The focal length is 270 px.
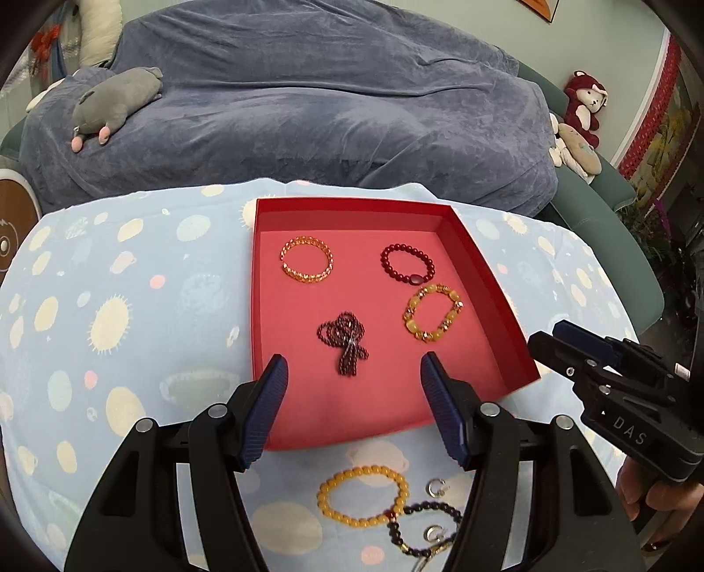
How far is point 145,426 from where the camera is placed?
0.061 metres

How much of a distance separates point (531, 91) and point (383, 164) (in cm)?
104.7

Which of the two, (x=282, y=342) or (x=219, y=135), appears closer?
(x=282, y=342)

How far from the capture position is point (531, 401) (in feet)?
0.774

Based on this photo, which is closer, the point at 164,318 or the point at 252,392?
the point at 252,392

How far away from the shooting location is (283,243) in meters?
0.299

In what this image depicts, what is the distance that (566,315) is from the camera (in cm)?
32.8

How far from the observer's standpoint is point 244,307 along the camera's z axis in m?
0.244

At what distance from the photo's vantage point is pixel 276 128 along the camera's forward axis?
0.644 metres

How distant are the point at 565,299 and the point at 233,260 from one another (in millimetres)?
491

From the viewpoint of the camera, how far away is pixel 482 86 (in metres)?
0.901

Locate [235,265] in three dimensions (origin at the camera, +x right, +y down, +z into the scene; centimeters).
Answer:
(-12.5, -2.2, 27.1)

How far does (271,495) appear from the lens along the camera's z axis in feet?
0.501

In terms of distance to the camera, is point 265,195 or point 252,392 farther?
point 265,195

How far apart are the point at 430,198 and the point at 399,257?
147mm

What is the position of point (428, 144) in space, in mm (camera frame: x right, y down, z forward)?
(245, -456, 765)

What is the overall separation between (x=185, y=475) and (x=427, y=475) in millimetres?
198

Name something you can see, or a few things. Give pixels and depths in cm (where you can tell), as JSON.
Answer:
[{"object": "red tray", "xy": [489, 282], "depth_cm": 27.2}, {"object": "yellow stone bracelet", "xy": [434, 313]}, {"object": "yellow bead bracelet", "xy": [363, 497]}, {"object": "dark red bead bracelet", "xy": [407, 267]}, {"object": "blue-grey throw", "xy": [330, 97], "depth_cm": 77.4}, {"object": "red plush toy", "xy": [585, 104]}]
